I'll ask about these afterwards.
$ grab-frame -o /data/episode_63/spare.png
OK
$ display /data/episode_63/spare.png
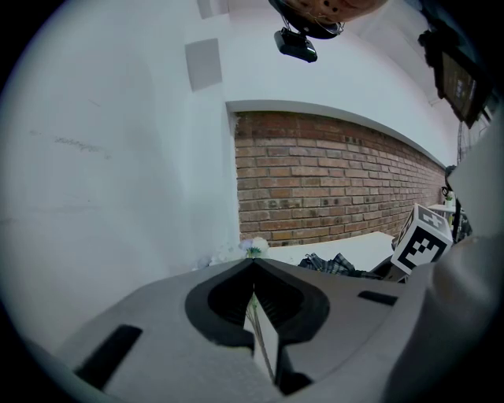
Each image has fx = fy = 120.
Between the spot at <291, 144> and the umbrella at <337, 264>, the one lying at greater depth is the spot at <291, 144>.
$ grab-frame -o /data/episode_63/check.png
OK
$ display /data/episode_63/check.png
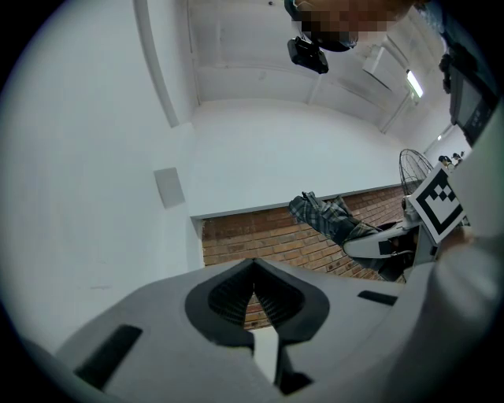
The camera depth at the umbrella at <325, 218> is 19 cm.
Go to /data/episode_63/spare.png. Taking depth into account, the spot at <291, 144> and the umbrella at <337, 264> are 63 cm apart.
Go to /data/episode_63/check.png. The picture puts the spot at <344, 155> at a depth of 107 cm.
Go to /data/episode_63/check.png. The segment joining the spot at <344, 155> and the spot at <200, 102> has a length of 198 cm.
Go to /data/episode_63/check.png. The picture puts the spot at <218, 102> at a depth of 136 cm.
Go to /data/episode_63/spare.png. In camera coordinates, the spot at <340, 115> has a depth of 52 cm.
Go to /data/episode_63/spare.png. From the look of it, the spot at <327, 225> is 65 cm from the camera.
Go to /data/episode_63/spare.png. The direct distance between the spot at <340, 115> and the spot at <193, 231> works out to 99 cm.
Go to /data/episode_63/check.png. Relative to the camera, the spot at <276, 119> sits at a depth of 122 cm.
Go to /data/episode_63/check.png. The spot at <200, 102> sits 131 cm from the camera.
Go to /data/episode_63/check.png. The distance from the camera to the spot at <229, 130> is 106 cm.
